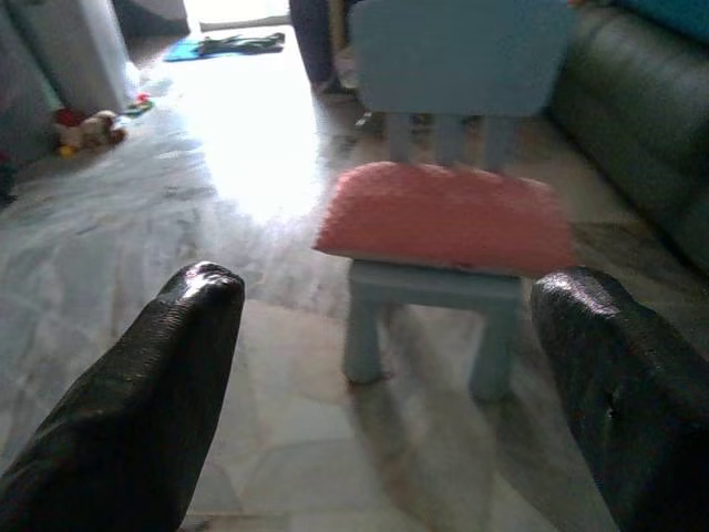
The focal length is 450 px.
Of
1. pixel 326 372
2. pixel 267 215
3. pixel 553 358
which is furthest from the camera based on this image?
pixel 267 215

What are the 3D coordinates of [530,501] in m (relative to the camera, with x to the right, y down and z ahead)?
(0.283, 0.393, 0.758)

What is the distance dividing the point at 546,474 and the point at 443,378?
243mm

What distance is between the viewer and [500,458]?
0.806 metres

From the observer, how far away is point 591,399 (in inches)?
3.13

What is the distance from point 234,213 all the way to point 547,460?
1.020 metres

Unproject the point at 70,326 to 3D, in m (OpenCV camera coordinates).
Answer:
(-0.679, 0.140, 1.056)

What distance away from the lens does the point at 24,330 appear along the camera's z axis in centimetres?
105.4

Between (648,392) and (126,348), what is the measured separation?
77mm

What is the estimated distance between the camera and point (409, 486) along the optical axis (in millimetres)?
783

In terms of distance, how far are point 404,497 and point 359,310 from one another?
0.325 meters

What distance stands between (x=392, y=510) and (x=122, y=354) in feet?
2.637

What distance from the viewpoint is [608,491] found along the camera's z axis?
7.6cm

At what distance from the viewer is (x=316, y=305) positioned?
3.498ft

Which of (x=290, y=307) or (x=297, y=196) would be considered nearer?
(x=290, y=307)

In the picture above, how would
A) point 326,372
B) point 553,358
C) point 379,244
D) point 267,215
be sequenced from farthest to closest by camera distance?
point 267,215 > point 326,372 > point 379,244 > point 553,358

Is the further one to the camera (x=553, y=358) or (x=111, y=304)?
(x=111, y=304)

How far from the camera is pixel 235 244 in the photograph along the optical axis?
124.0cm

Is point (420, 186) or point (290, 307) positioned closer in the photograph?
point (420, 186)

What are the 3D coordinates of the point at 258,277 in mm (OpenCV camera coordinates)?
(-256, 29, 1145)

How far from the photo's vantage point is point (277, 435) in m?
0.848

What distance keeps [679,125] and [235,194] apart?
116.2 cm

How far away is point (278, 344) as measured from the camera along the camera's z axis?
38.94 inches
